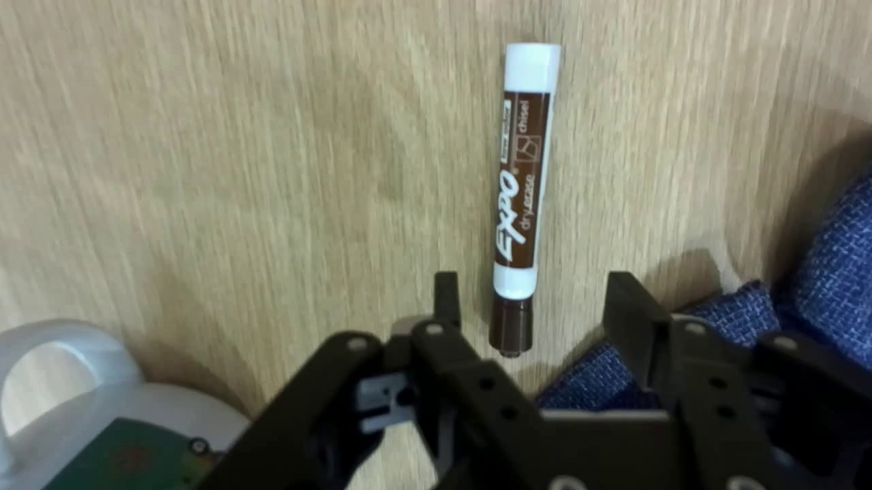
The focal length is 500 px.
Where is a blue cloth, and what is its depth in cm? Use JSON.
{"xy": [815, 305], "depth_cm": 18.8}
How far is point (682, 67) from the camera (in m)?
0.179
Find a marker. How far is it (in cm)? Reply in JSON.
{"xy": [531, 58], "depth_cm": 15.9}
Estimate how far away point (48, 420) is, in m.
0.165
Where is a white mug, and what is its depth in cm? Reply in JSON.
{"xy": [140, 433], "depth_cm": 16.7}
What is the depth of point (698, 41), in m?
0.176
